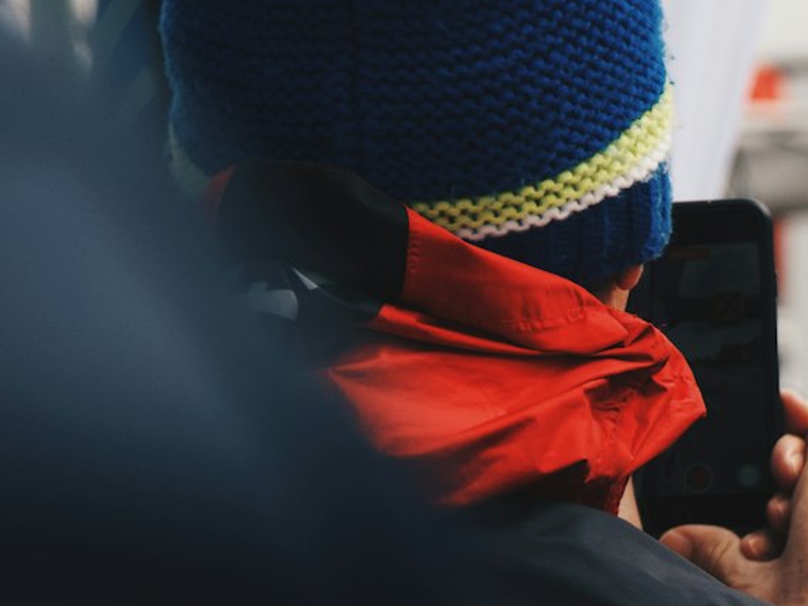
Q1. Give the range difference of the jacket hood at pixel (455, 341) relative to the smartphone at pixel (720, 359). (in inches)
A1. -15.0

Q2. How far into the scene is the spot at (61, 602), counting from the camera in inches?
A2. 39.5

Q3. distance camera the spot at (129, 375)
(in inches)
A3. 39.5

